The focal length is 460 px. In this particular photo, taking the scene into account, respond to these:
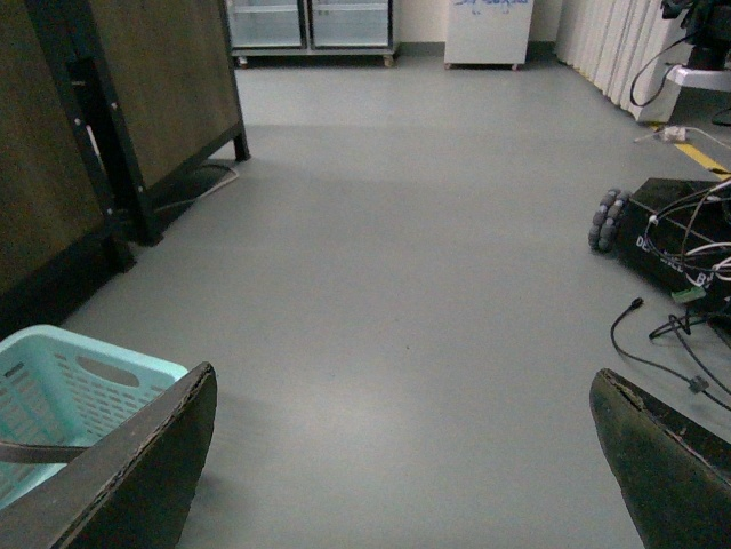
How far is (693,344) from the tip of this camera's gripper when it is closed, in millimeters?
994

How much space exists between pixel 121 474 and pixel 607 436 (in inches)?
3.53

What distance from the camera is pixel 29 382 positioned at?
603mm

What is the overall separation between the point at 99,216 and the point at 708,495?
1173 mm

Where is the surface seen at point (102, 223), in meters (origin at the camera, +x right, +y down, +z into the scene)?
(-0.603, -0.129, 1.033)

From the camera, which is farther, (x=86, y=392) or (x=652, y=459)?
(x=86, y=392)

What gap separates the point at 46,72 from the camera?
2.852 feet

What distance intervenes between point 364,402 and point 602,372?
697 mm

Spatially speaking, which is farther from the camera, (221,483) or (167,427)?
(221,483)

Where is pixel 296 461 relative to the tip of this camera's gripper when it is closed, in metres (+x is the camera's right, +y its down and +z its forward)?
(-0.111, 0.248, 0.575)

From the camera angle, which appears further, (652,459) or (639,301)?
(639,301)

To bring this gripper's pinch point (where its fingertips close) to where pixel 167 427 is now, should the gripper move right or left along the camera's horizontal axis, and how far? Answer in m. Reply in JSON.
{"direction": "left", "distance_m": 0.042}

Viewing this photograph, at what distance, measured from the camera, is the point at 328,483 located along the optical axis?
648 millimetres

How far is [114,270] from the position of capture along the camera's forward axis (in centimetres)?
110.5

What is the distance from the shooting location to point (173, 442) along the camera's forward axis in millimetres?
79

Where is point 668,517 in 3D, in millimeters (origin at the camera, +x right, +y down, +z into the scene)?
(52, 41, 78)

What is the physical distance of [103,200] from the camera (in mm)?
1029

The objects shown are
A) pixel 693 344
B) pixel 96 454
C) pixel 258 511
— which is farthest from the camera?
pixel 693 344

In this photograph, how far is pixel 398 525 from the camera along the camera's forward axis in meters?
0.594

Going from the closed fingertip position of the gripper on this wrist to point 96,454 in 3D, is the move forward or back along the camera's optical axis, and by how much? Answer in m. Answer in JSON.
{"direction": "back", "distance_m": 0.030}

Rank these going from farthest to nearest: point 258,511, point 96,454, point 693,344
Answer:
point 693,344 > point 258,511 > point 96,454

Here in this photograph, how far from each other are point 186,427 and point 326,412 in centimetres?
69.4

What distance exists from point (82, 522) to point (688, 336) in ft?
3.454

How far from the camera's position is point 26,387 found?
0.603 metres

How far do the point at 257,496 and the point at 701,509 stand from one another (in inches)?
25.71

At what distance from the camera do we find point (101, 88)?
98.5cm

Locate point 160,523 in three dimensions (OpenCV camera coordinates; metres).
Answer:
(-0.035, 0.042, 0.077)
